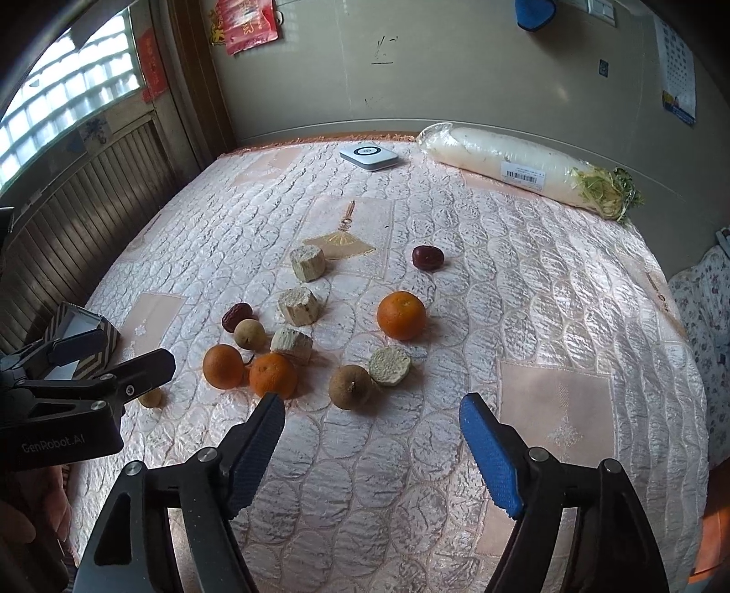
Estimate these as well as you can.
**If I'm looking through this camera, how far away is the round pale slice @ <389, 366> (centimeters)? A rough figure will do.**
18 cm

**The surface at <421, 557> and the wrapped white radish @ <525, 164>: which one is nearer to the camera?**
The surface at <421, 557>

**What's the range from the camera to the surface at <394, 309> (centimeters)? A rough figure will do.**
19 cm

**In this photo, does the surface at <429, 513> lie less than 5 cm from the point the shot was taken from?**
No

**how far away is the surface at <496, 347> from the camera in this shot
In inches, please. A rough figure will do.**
7 in

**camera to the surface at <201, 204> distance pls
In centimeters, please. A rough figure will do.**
39 cm

